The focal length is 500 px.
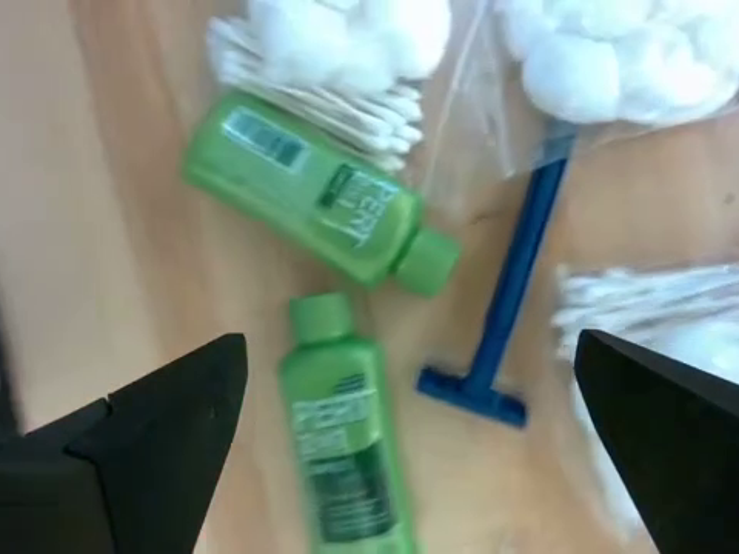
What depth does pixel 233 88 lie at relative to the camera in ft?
0.565

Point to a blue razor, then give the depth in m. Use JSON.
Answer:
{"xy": [511, 277], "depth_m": 0.170}

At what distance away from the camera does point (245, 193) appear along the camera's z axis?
0.168m

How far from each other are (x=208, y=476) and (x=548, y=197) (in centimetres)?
13.8

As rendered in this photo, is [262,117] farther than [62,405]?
No

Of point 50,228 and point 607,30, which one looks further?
point 50,228

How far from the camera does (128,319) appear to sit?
0.660ft

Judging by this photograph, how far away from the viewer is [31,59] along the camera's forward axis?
20.6cm

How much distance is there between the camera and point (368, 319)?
187 mm

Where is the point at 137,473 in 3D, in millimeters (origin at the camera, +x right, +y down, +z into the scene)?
(-30, 26, 65)

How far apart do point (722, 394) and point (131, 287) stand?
0.196 m

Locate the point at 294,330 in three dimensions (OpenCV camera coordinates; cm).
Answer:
(-2.5, 1.8, 17.1)

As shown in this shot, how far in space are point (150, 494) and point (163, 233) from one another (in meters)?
0.147

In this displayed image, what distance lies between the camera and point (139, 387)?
7.8cm

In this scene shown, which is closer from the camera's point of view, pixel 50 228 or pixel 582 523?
pixel 582 523

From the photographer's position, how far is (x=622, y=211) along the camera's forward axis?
17.5cm

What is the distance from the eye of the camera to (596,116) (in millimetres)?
158

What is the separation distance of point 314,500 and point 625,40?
17.5 centimetres
